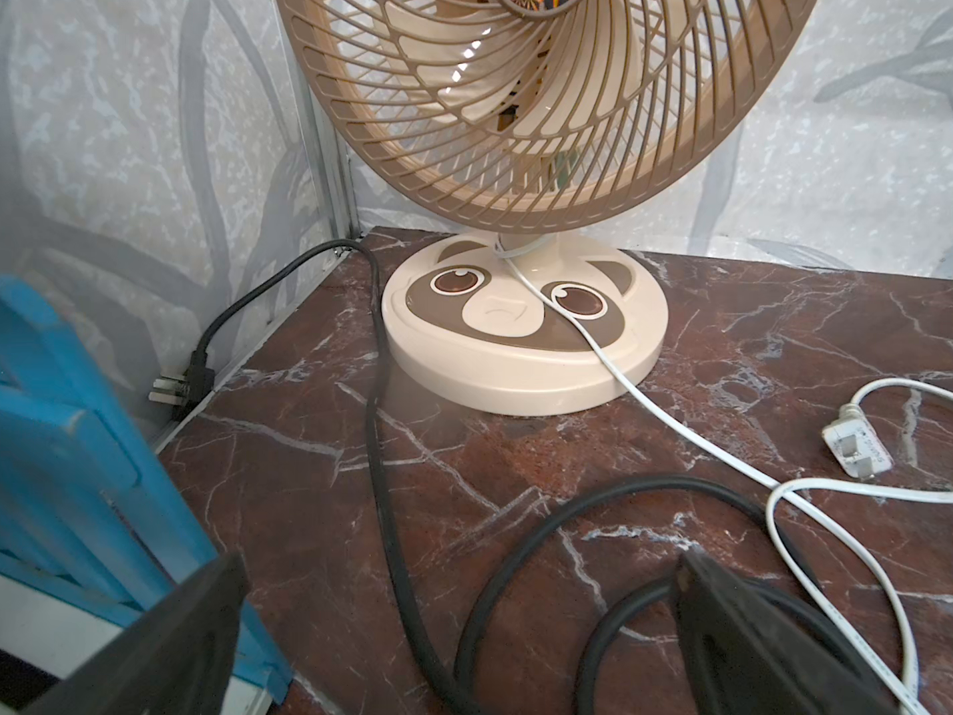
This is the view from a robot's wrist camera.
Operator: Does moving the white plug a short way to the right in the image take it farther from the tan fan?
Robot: yes
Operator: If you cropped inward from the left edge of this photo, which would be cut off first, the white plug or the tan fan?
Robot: the tan fan
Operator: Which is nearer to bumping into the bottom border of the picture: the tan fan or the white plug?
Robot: the white plug
